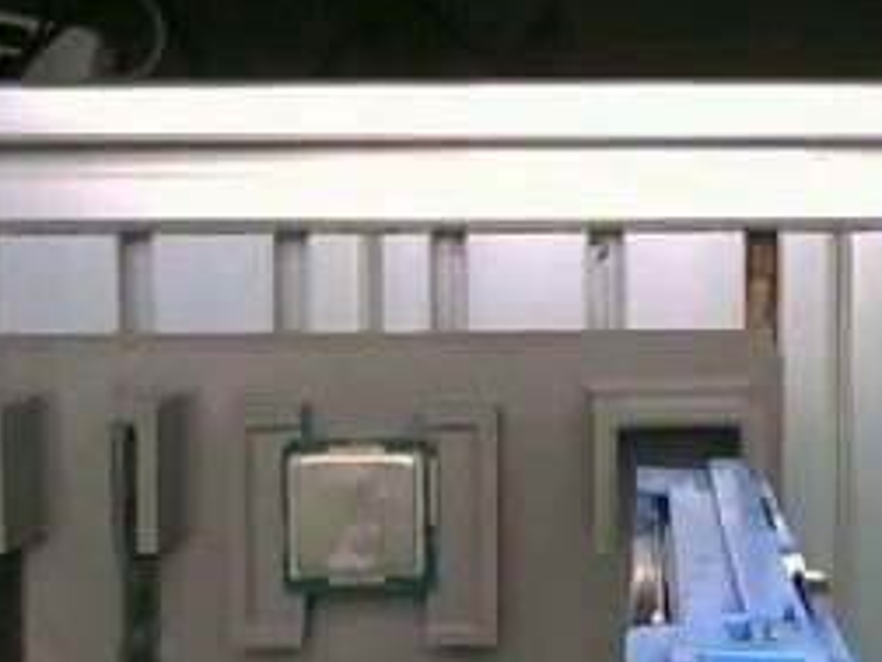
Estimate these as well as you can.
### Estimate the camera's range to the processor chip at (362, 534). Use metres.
0.330

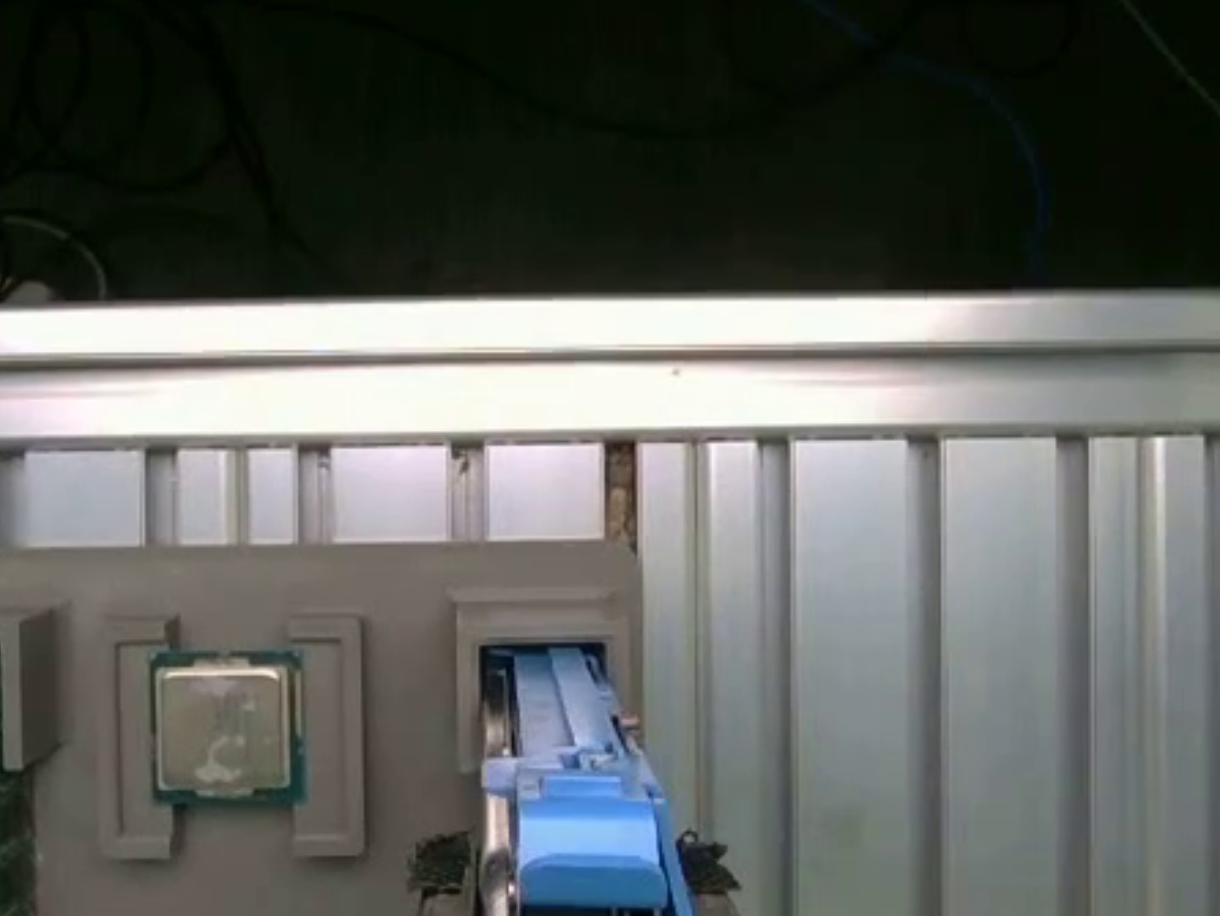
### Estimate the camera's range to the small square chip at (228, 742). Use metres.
0.260

